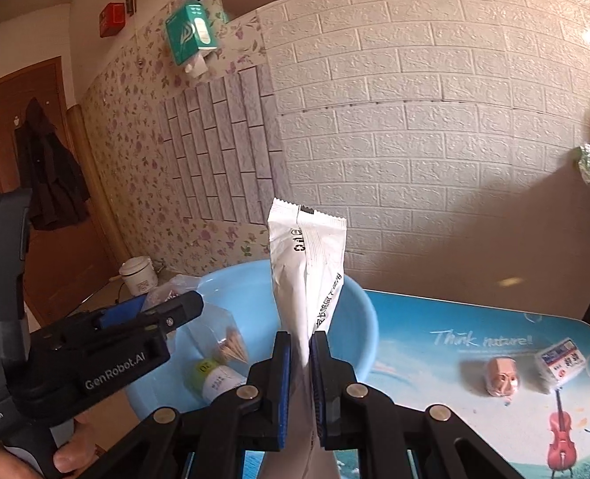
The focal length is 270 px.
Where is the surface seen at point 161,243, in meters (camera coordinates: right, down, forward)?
(-0.833, 0.012, 1.553)

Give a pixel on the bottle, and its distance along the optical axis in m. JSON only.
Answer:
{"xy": [214, 379], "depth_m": 0.238}

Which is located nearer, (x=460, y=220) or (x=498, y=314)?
(x=498, y=314)

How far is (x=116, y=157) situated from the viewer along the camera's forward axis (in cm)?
141.6

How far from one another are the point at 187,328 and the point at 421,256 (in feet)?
2.344

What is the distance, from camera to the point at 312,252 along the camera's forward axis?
14.0 cm

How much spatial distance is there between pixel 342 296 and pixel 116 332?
0.224 metres

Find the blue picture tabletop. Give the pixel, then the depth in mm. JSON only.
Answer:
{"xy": [475, 397], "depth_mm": 202}

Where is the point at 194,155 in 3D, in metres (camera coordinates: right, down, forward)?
(-0.427, -0.367, 1.068)

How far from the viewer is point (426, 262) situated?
78.0cm

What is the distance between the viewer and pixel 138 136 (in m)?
1.205

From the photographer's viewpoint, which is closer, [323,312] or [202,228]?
[323,312]

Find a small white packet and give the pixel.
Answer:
(558, 362)

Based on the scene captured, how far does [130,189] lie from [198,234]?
66.4 cm

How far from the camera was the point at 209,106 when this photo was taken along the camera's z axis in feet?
2.994

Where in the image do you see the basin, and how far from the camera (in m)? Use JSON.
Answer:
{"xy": [360, 318], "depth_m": 0.234}

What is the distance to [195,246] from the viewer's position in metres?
1.368

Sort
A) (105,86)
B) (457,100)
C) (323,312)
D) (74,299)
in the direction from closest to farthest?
1. (323,312)
2. (457,100)
3. (105,86)
4. (74,299)

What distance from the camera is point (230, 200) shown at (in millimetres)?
1085

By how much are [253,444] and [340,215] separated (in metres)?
0.836

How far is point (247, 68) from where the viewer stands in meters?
0.768

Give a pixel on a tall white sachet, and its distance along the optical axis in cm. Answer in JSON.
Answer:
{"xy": [306, 274], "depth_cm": 12.7}
